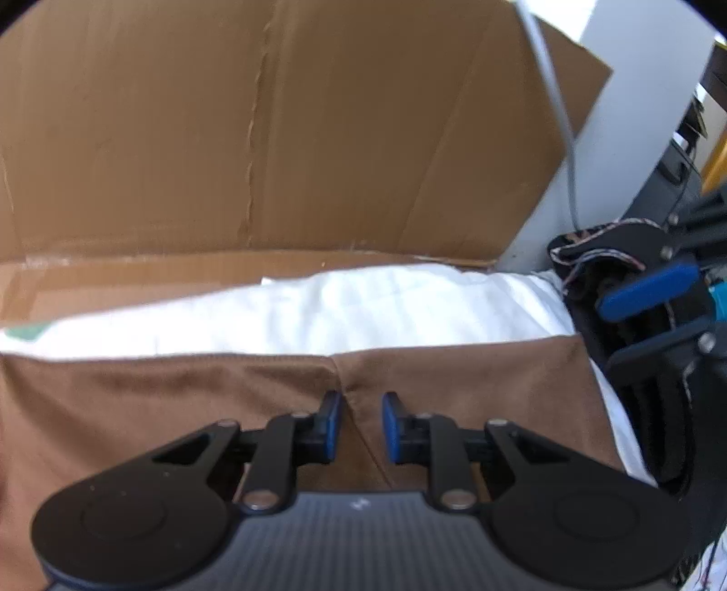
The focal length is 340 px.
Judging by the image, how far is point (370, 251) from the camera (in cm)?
28.4

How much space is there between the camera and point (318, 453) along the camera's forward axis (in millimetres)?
92

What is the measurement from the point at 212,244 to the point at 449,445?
228mm

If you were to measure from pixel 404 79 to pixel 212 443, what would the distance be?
222mm

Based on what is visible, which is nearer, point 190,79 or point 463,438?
point 463,438

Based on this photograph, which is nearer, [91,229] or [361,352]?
[361,352]

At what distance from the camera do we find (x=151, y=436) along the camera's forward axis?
128mm

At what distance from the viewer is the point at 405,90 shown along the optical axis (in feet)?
0.623

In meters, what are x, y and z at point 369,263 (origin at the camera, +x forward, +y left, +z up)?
(0.269, -0.004, 0.038)

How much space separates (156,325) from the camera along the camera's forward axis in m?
0.168

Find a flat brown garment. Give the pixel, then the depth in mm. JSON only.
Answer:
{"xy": [454, 376], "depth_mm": 178}

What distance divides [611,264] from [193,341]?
0.278m

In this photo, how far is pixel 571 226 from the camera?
1.037 ft

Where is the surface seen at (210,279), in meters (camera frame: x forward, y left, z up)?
(0.219, 0.106, 0.023)

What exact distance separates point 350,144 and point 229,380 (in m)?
0.167

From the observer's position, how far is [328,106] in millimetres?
190

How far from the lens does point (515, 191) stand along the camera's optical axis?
0.886ft

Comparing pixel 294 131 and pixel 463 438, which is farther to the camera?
pixel 294 131
